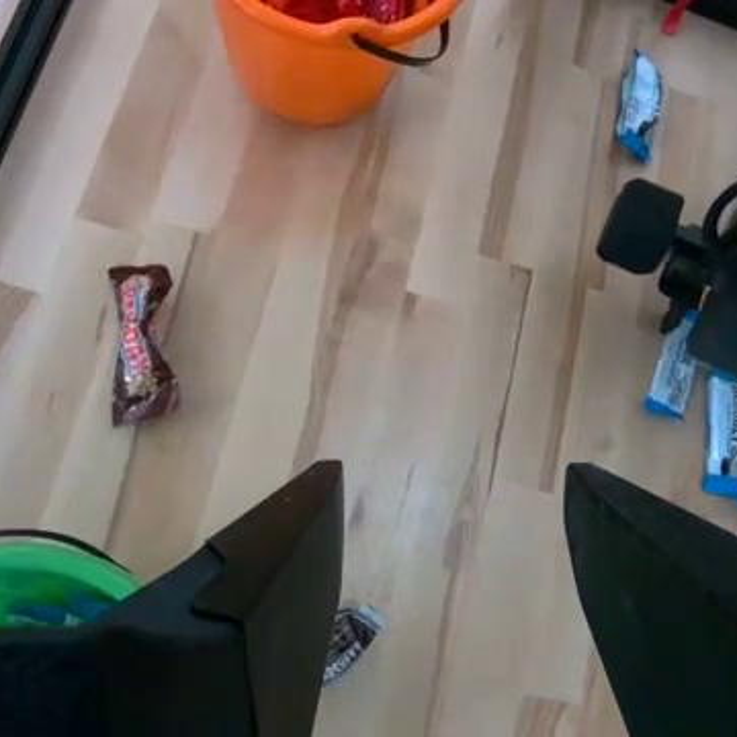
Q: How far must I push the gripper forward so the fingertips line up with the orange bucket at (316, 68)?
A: 32.1 centimeters in the pointing direction.
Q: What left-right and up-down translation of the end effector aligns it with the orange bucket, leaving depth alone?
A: You'd go 5.8 centimeters left and 9.1 centimeters up.
